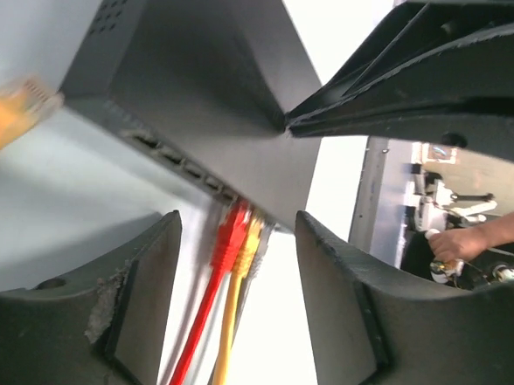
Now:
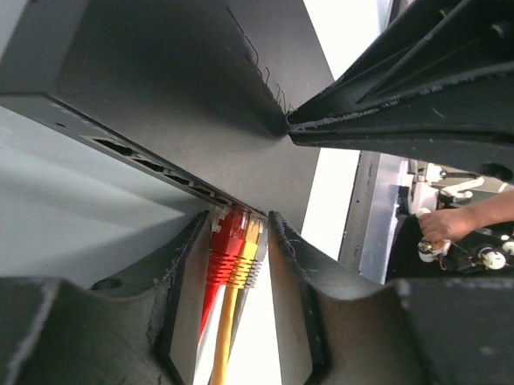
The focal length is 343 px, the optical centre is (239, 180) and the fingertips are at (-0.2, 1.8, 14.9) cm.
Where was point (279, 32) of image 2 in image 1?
[278, 57]
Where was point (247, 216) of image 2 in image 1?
[250, 211]
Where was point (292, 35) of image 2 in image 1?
[289, 59]
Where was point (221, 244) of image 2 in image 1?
[226, 235]
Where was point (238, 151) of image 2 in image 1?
[244, 146]
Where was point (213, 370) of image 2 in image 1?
[217, 360]
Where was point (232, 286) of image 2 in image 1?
[236, 275]
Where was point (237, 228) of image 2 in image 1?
[240, 222]
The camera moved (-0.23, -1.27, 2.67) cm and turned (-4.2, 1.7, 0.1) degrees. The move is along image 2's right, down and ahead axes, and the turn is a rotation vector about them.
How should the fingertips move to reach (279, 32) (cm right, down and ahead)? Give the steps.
Match in image 1: (278, 57)
Lens distortion: small, but there's too little parallax to triangulate reliably
Estimated depth ≈ 14.4 cm
Right of the camera = (x - centre x) * depth / focal length = (279 - 239) * 14.4 / 343 = 1.7 cm
Down from the camera = (y - centre y) * depth / focal length = (32 - 180) * 14.4 / 343 = -6.2 cm
Offset = (right, down, depth) - fingertips = (1.7, -6.2, 14.4) - (-0.2, 1.8, 14.9) = (1.9, -8.0, -0.5) cm
Would the fingertips close on that exact spot? no
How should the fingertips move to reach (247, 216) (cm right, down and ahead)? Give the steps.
Match in image 1: (250, 211)
Lens distortion: small
Without the rotation = (250, 211) rotated by (4.2, -1.7, -0.1) degrees = (240, 186)
Parallax in y = 186 - 216 = -30 px
Pixels from centre = 186 - 180 = 6 px
Depth = (focal length * move down - pixels from centre * move ahead) / parallax = (343 * (-1.27) - 6 * 2.67) / (-30) = (-435.61 - 16.02) / (-30) = -451.63 / (-30) = 15.1 cm
Right of the camera = (x - centre x) * depth / focal length = (247 - 239) * 15.1 / 343 = 0.4 cm
Down from the camera = (y - centre y) * depth / focal length = (216 - 180) * 15.1 / 343 = 1.6 cm
Offset = (right, down, depth) - fingertips = (0.4, 1.6, 15.1) - (-0.2, 1.8, 14.9) = (0.6, -0.2, 0.2) cm
Would the fingertips close on that exact spot? yes
